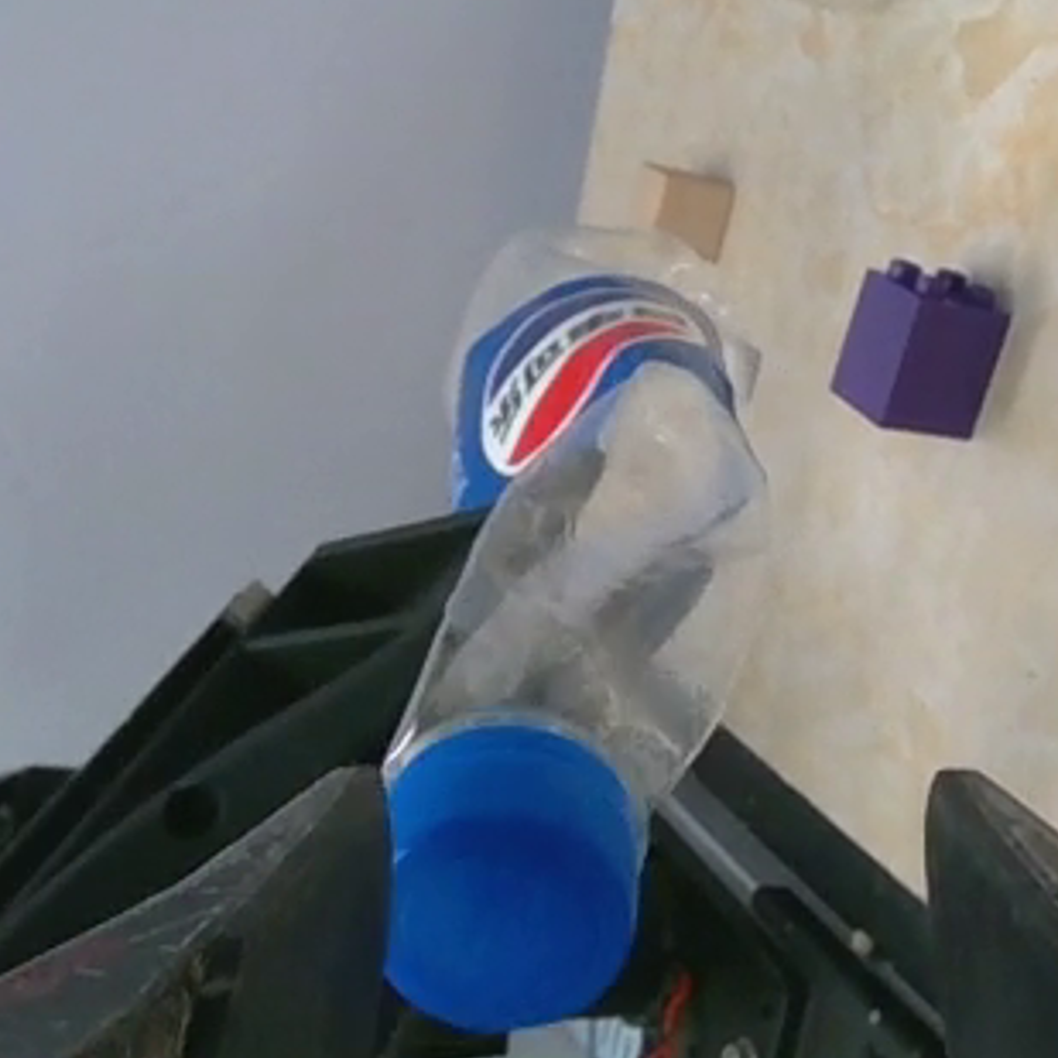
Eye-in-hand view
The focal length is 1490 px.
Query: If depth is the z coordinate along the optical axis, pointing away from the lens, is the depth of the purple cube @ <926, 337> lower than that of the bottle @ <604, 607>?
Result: No.
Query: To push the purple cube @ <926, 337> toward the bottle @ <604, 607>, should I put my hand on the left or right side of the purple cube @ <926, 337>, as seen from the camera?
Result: Right.
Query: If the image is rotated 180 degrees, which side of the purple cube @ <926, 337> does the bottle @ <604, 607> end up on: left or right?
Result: Right.
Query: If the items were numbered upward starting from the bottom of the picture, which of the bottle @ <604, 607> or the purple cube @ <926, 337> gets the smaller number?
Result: The bottle.
